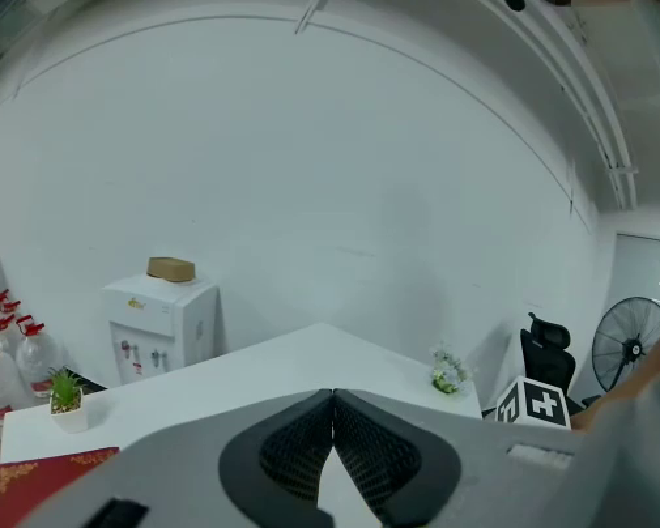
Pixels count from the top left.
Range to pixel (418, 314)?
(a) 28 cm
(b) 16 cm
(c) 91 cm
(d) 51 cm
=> c
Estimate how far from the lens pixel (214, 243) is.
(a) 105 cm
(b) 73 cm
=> b
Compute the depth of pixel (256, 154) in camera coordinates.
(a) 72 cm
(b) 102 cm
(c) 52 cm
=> a
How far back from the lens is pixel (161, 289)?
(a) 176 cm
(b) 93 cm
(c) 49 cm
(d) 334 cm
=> c
